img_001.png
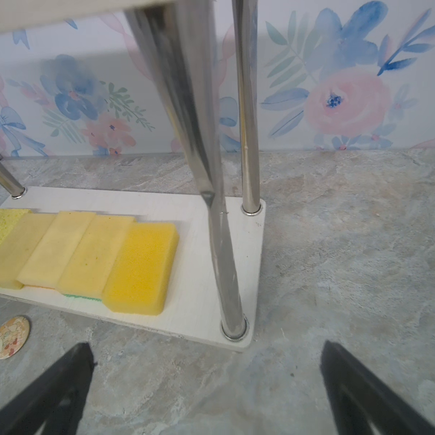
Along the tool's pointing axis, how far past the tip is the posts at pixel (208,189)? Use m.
Estimated 0.028 meters.
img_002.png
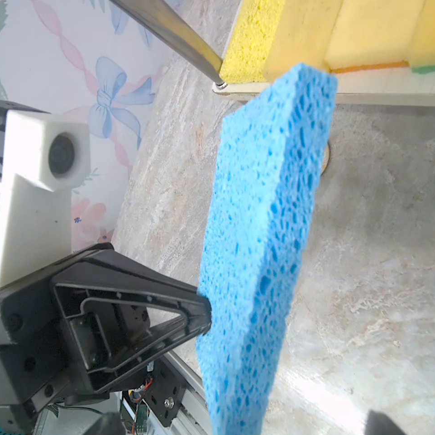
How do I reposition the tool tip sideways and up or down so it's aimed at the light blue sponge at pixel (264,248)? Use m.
Go 0.009 meters right and 0.041 meters up.
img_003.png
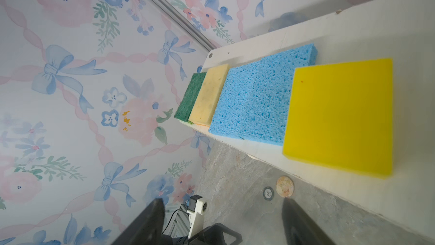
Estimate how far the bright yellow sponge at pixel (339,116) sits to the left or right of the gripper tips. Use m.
About 0.096 meters right, I think.
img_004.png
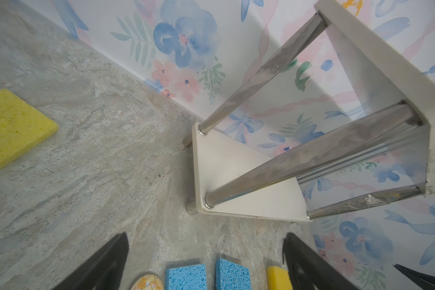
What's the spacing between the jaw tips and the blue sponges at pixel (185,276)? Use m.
It's 0.231 meters.
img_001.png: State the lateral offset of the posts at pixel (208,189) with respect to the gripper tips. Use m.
Something like 0.002 meters right.
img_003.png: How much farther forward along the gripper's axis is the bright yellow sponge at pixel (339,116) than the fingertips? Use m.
I'd say 0.056 meters.
